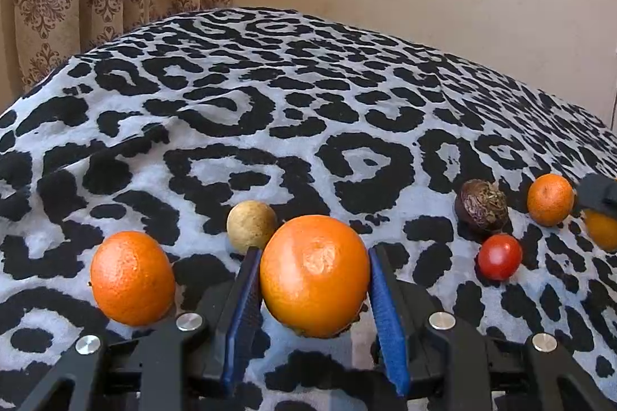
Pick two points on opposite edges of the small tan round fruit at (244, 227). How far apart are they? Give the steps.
Real span: about 2.5 cm
Endpoints: (227, 232), (276, 218)
Apparent span = sqrt((276 - 227)^2 + (232 - 218)^2) = 51 px
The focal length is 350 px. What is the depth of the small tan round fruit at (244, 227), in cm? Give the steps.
Distance = focal length * real span / apparent span = 350 * 2.5 / 51 = 17.2 cm
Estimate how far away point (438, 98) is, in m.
0.34
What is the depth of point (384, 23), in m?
1.10
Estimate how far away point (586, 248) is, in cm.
21.3
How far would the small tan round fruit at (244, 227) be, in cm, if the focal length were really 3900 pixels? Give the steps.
Distance = focal length * real span / apparent span = 3900 * 2.5 / 51 = 191.2 cm
